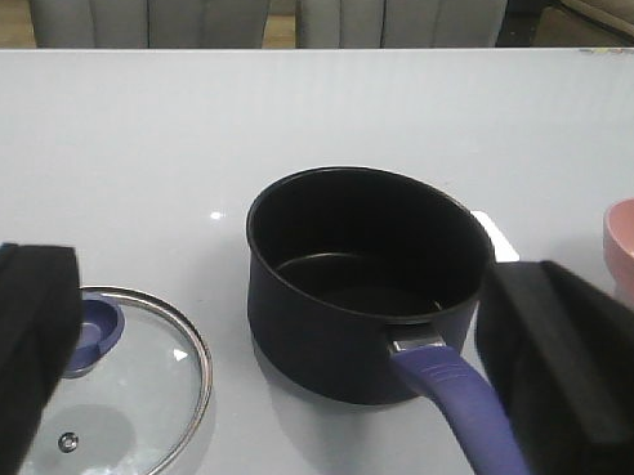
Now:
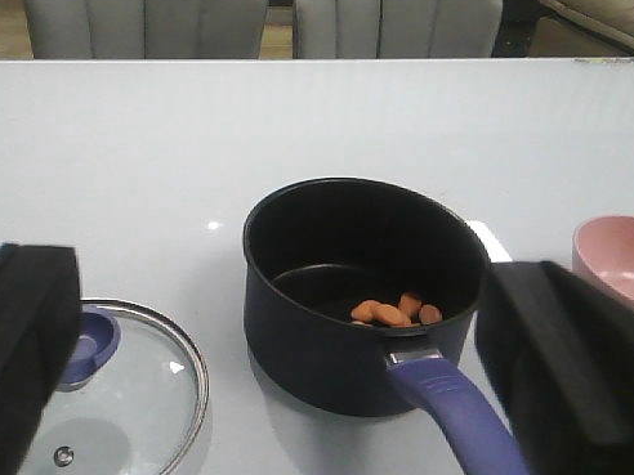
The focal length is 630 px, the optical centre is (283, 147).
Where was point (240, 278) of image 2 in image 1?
[243, 267]
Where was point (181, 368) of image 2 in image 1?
[184, 356]
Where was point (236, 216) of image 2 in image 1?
[239, 206]
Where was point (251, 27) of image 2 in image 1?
[255, 17]
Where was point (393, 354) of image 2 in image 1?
[397, 342]
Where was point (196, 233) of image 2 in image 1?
[199, 222]
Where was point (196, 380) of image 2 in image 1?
[200, 367]
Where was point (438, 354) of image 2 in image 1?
[442, 342]
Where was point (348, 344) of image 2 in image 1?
[352, 332]
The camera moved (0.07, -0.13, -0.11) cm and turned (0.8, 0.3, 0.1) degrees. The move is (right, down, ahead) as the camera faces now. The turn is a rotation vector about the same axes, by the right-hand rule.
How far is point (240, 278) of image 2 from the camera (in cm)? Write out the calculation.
In image 1: (243, 267)
Lens distortion: small
Without the rotation = (243, 267) rotated by (-0.8, -0.3, -0.1) degrees = (240, 276)
Shift in y = 276 - 278 = -2 px, too small to triangulate
Depth by eye ~ 52.4 cm
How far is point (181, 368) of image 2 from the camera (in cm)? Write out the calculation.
In image 1: (184, 356)
Lens distortion: small
Without the rotation = (184, 356) rotated by (-0.8, -0.3, -0.1) degrees = (181, 366)
Shift in y = 366 - 368 = -2 px, too small to triangulate
Depth by eye ~ 44.1 cm
